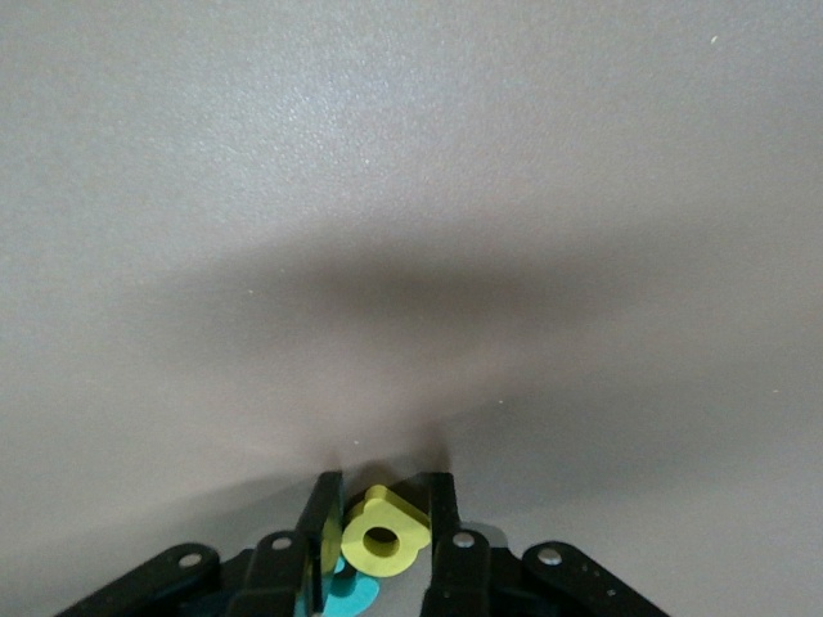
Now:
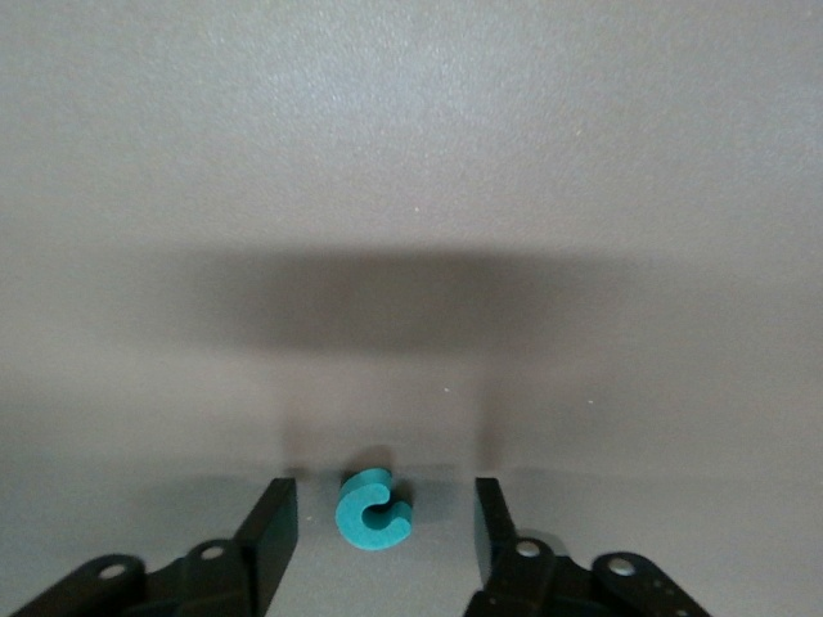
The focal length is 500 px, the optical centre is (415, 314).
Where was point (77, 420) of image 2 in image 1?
[37, 596]
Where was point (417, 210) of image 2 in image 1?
[252, 293]
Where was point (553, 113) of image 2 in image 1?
[335, 156]
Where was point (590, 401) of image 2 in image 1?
[500, 403]
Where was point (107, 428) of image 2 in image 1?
[67, 593]
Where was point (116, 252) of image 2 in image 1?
[5, 435]
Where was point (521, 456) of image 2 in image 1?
[458, 479]
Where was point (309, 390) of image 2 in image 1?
[231, 491]
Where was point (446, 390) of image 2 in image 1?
[356, 444]
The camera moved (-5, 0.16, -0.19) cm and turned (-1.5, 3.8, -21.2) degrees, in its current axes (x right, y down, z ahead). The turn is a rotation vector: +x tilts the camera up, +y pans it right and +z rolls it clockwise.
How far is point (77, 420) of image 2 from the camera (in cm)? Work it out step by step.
Same point in image 1: (37, 596)
Lens distortion: small
Without the rotation = (37, 596) rotated by (1.5, -3.8, 21.2) degrees = (-93, 427)
Shift in x = -93 - 77 = -170 px
Pixels from centre = -93 - 415 = -508 px
Depth = (focal length * move right - pixels from centre * move ahead) / shift = (500 * (-5) - (-508) * (-0.19)) / (-170) = (-2500 - 96.52) / (-170) = -2596.52 / (-170) = 15.3 cm
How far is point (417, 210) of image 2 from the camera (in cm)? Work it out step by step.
Same point in image 1: (252, 293)
Lens distortion: small
Without the rotation = (252, 293) rotated by (1.5, -3.8, 21.2) degrees = (236, 214)
Shift in x = 236 - 417 = -181 px
Pixels from centre = 236 - 415 = -179 px
Depth = (focal length * move right - pixels from centre * move ahead) / shift = (500 * (-5) - (-179) * (-0.19)) / (-181) = (-2500 - 34.01) / (-181) = -2534.01 / (-181) = 14.0 cm
